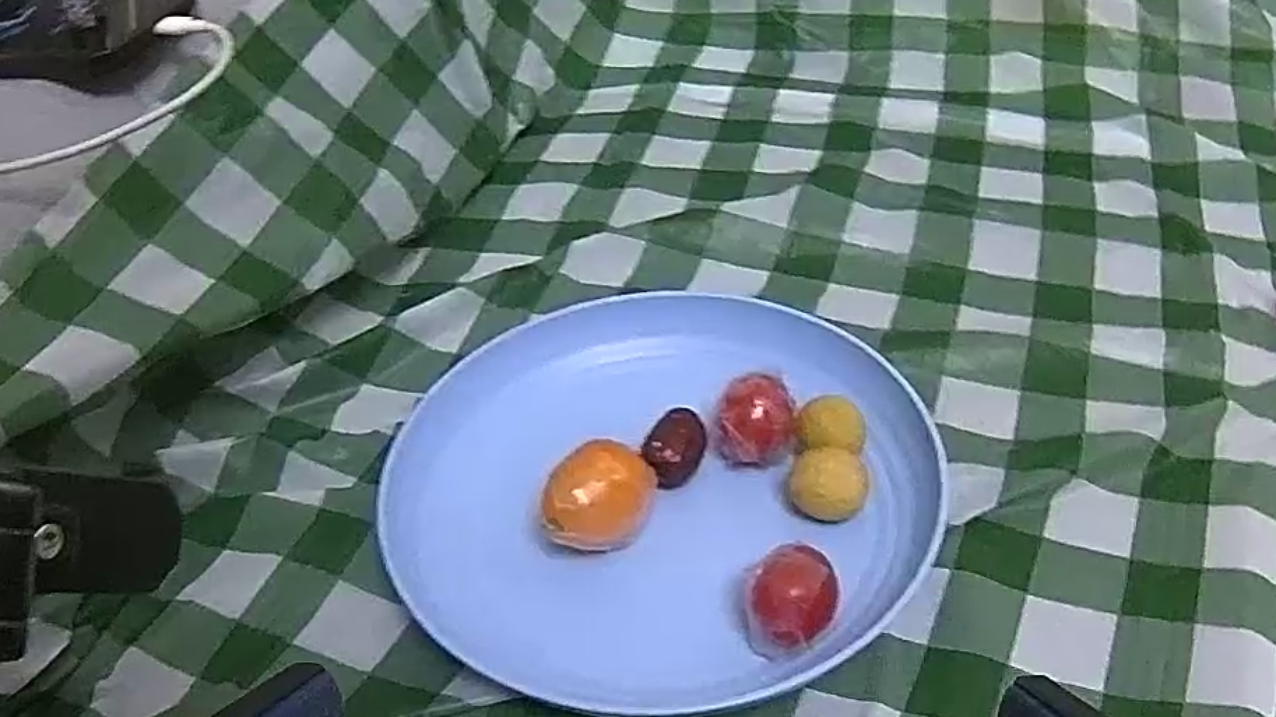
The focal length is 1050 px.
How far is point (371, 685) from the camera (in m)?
0.326
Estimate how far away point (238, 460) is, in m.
0.408
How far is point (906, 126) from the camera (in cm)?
56.1
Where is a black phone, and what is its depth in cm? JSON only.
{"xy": [48, 31], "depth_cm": 37.9}
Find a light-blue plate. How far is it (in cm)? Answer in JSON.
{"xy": [638, 631], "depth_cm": 34.1}
